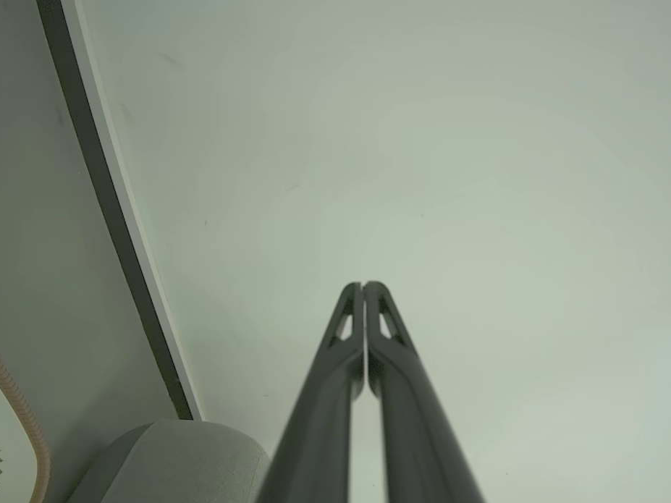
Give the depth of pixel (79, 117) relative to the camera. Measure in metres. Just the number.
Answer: 0.627
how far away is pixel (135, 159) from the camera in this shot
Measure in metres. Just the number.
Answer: 0.658
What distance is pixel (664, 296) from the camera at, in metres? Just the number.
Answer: 0.684
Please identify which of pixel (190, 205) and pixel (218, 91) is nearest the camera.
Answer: pixel (218, 91)
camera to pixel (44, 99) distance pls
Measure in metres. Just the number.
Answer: 0.575
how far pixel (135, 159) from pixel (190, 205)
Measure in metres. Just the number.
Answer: 0.121
